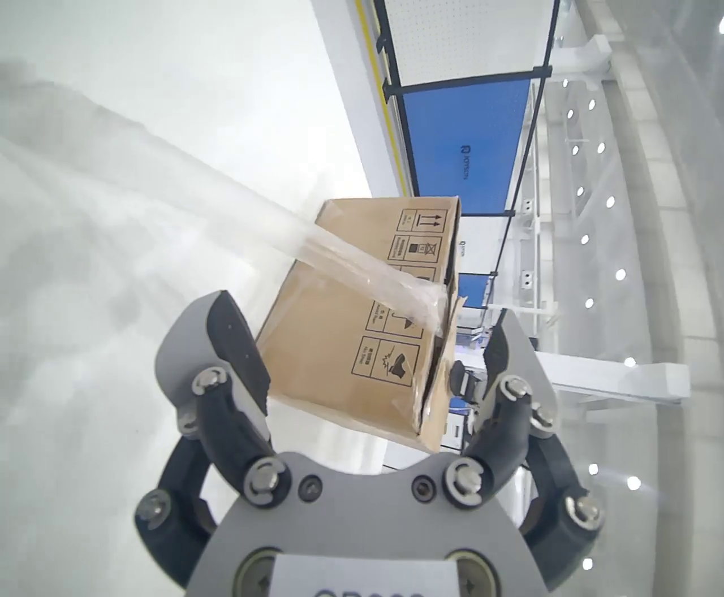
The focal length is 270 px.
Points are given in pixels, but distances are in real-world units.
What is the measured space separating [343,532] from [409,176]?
3.009 meters

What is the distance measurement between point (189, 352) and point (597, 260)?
665.3 centimetres

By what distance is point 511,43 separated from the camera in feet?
5.095

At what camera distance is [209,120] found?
0.642 ft

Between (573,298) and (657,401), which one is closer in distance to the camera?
(657,401)

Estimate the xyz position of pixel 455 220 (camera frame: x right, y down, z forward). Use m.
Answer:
(0.100, -0.088, 0.301)

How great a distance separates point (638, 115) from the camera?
4.116 meters

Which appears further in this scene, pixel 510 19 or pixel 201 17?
pixel 510 19

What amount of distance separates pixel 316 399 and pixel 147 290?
148mm

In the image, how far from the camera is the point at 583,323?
5.116m

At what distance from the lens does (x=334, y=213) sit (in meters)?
0.341

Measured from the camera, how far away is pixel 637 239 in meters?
4.246

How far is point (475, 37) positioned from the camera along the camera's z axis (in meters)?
1.585

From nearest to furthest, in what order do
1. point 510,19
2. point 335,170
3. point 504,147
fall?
1. point 335,170
2. point 510,19
3. point 504,147

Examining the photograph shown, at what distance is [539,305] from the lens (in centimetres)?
551.1

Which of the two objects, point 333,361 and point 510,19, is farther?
point 510,19

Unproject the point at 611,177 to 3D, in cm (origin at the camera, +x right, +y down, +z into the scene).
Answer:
(461.4, -228.7, 476.7)

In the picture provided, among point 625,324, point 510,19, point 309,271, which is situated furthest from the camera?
point 625,324

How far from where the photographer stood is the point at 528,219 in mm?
5402

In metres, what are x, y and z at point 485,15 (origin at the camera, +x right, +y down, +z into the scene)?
(0.706, -1.698, 1.473)

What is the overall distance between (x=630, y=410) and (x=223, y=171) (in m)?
6.069

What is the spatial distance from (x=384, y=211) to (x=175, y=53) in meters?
0.223

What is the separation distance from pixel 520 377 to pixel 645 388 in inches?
212.05
